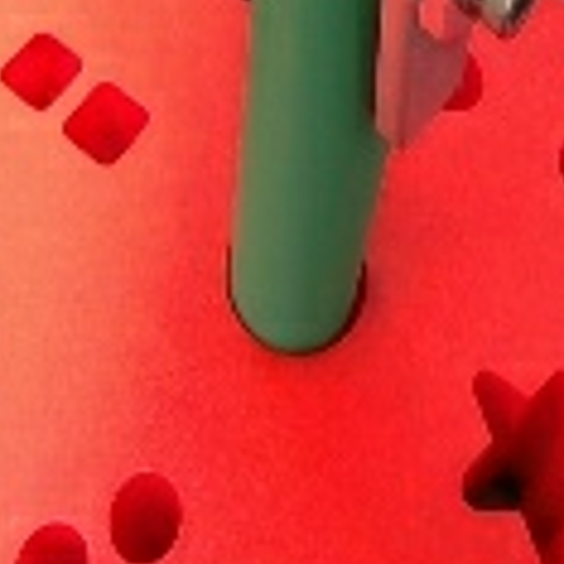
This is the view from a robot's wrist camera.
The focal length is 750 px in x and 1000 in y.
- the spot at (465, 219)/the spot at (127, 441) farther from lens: The spot at (465, 219).
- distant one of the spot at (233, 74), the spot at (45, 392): The spot at (233, 74).
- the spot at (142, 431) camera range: 174 mm.
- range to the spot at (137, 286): 188 mm.
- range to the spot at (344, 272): 168 mm.
